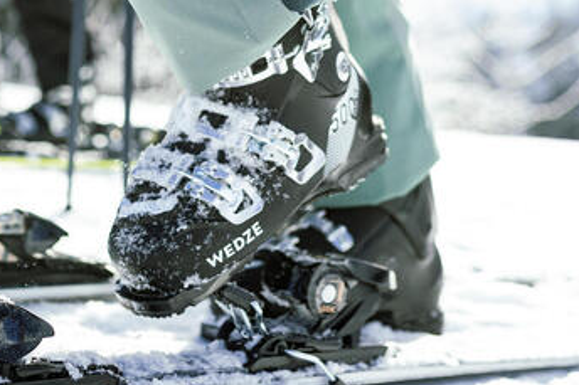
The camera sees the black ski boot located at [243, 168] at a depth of 1.45 m.
